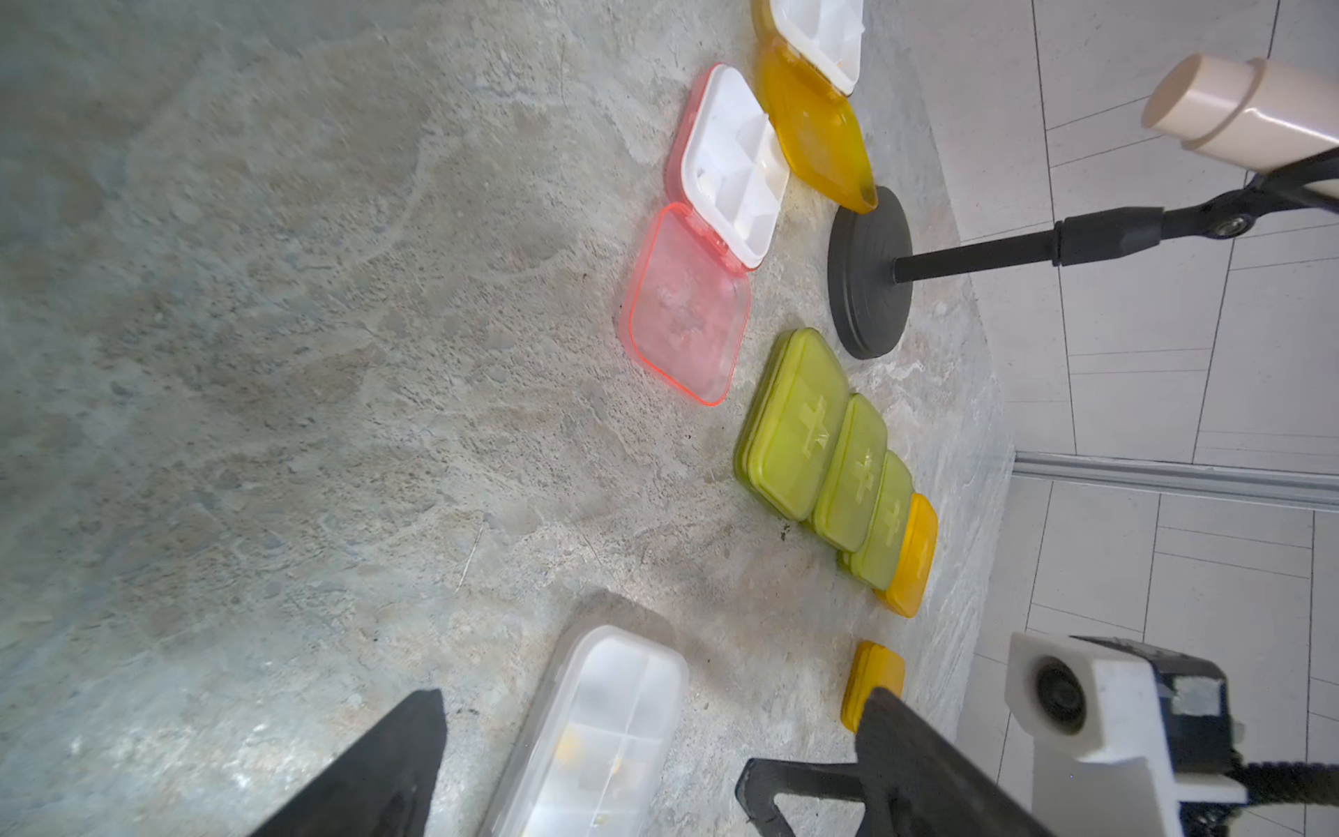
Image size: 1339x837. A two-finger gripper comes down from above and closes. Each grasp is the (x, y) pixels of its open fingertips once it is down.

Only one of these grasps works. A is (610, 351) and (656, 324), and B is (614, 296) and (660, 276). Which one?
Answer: A

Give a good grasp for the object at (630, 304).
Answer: [[602, 352], [661, 322]]

